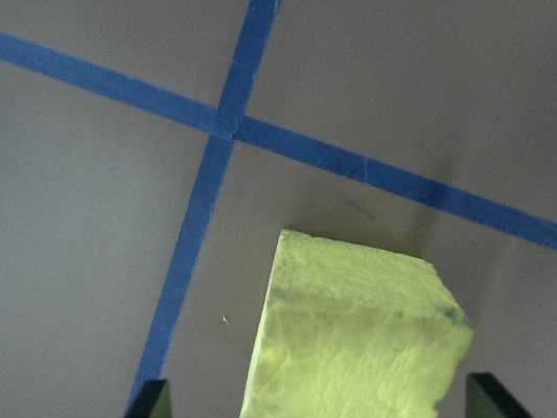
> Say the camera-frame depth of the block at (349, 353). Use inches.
5.1 in
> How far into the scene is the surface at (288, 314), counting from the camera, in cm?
12.9 cm
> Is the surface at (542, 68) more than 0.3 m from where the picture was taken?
nope
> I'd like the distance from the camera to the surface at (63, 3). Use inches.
6.7 in
